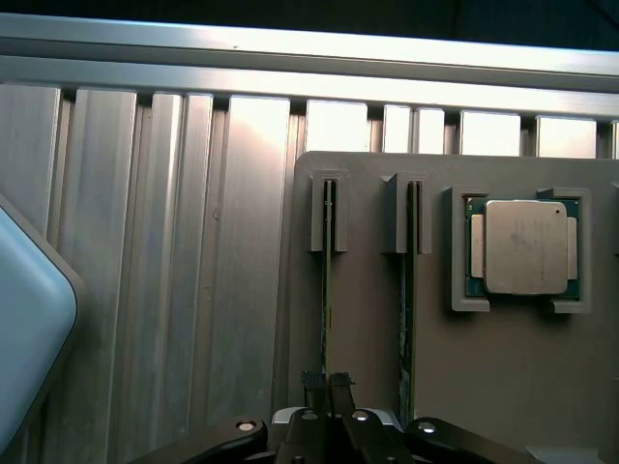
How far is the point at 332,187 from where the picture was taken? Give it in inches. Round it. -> It's 7 in away.
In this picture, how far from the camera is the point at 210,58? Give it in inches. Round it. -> That's 8 in.
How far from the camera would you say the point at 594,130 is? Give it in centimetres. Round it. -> The depth is 20 cm.
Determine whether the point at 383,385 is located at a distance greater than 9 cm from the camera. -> yes
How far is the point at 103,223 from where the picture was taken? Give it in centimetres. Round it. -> I'd estimate 19 cm.
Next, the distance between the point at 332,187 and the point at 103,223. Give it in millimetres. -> My estimate is 119 mm.
